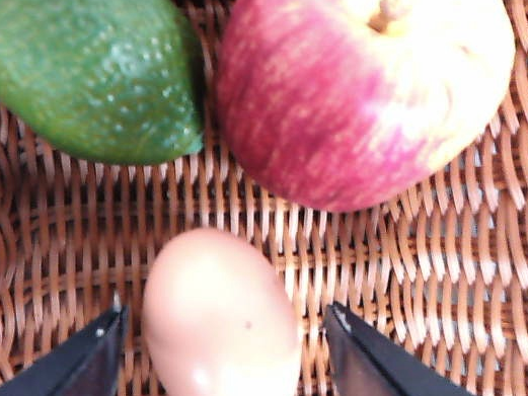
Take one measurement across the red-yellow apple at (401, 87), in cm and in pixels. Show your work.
Real size ≈ 6.7 cm
Edges: (217, 87), (507, 87)
Size in pixels = 507 − 217 = 290 px
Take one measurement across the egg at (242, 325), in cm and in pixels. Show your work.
Real size ≈ 4.2 cm
Edges: (150, 357), (293, 309)
Size in pixels = √((293 − 150)² + (357 − 309)²) = 151 px
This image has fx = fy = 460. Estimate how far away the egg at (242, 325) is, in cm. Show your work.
Depth = focal length × real size ÷ size in pixels = 460 × 4.2 ÷ 151 = 12.8 cm
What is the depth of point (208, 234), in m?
0.130
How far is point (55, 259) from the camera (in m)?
0.150
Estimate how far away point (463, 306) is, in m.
0.145
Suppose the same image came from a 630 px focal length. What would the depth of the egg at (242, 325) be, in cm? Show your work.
Depth = focal length × real size ÷ size in pixels = 630 × 4.2 ÷ 151 = 17.5 cm
